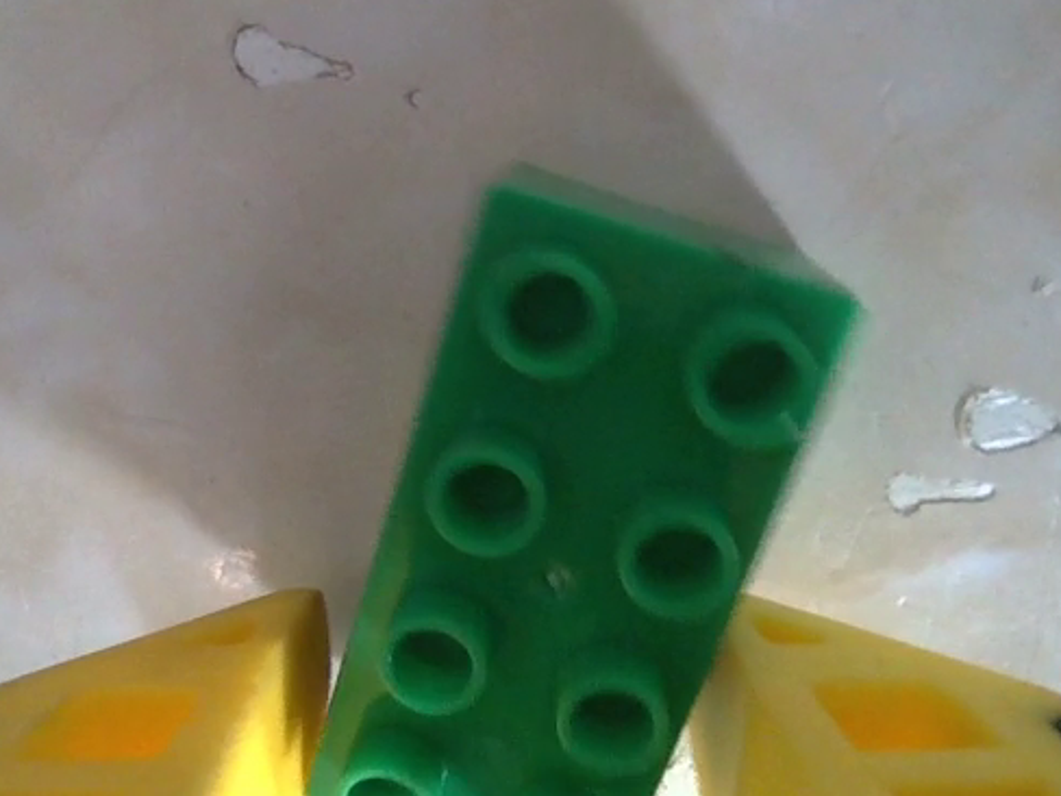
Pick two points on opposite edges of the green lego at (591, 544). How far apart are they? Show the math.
Physical size ≈ 2.9 cm
Opposite edges: (401, 483), (736, 591)
Apparent size = √((736 − 401)² + (591 − 483)²) = 352 px
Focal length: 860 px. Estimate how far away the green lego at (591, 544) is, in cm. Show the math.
Depth = focal length × physical size ÷ apparent size = 860 × 2.9 ÷ 352 = 7.1 cm
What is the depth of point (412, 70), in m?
0.084
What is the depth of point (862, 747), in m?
0.072
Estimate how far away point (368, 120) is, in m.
0.085
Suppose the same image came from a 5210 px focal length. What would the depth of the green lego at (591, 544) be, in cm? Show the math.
Depth = focal length × physical size ÷ apparent size = 5210 × 2.9 ÷ 352 = 42.9 cm
